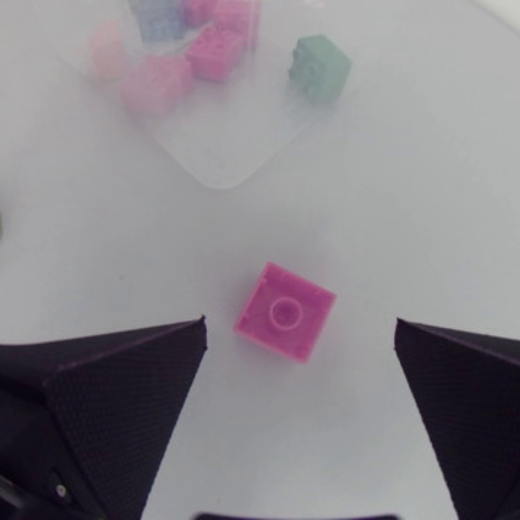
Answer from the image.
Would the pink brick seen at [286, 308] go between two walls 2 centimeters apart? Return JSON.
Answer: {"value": false}
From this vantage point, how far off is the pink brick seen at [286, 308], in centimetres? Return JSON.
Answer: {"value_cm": 12.8}
